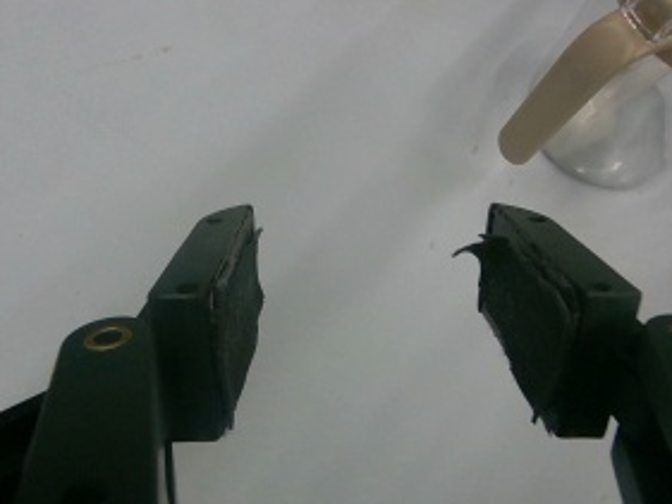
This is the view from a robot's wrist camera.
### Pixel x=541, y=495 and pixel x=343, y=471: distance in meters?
0.077 meters

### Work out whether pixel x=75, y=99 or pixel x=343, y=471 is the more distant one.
pixel x=75, y=99

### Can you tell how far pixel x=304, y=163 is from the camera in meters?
0.233 meters

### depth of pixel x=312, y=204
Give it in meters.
0.227 meters

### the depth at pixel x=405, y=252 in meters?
0.224 meters

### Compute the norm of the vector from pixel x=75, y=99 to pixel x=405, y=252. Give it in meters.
0.163 meters

